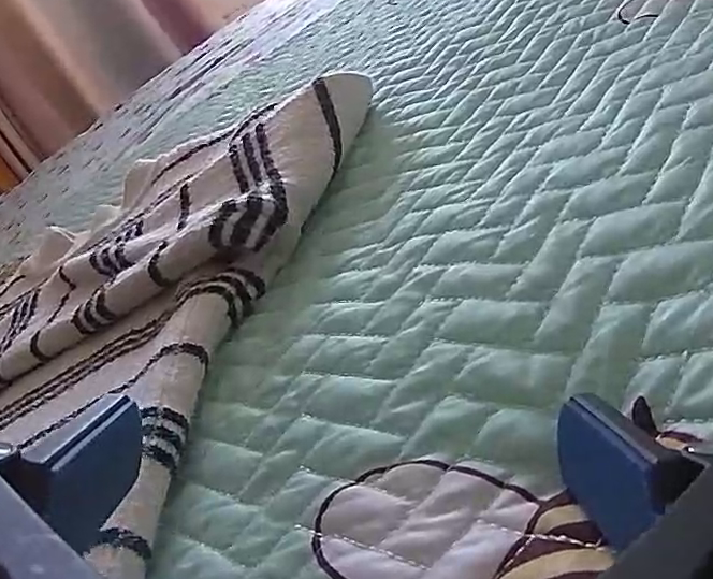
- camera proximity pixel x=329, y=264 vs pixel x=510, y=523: pixel x=510, y=523
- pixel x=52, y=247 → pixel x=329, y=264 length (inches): 14.7
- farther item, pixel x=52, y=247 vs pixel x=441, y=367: pixel x=52, y=247
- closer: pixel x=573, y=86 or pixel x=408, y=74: pixel x=573, y=86
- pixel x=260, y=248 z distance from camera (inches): 12.7
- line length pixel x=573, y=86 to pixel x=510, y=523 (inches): 7.6
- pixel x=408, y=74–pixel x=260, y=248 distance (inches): 6.5
